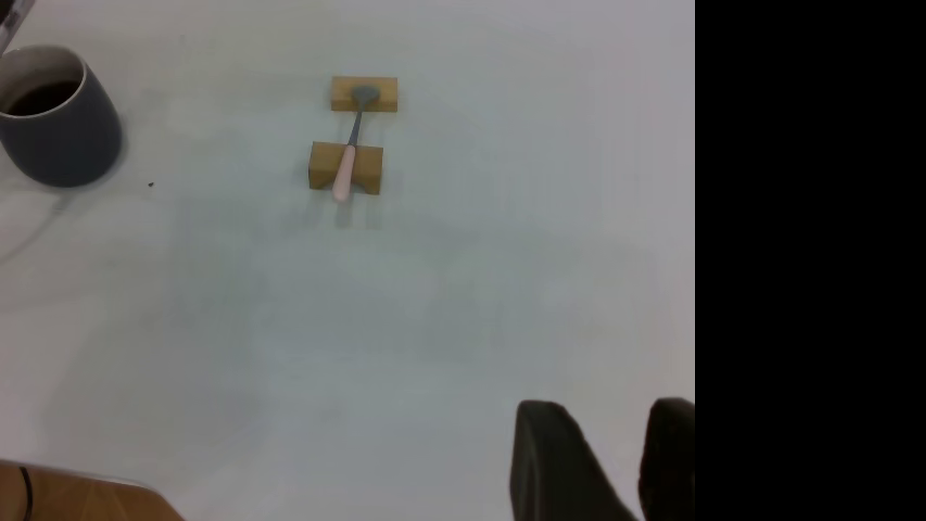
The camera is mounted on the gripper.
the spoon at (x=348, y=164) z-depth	535 mm.
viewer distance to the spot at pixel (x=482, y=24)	665 mm.
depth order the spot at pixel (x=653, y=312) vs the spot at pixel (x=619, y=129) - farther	The spot at pixel (x=619, y=129).
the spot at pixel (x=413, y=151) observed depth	585 mm.
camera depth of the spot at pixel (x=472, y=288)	519 mm.
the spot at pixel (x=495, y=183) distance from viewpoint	569 mm.
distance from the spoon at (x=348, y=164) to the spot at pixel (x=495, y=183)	132 mm.
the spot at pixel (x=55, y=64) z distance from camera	534 mm.
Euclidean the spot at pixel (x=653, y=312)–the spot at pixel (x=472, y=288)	137 mm.
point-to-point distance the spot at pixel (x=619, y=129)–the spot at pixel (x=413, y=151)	189 mm.
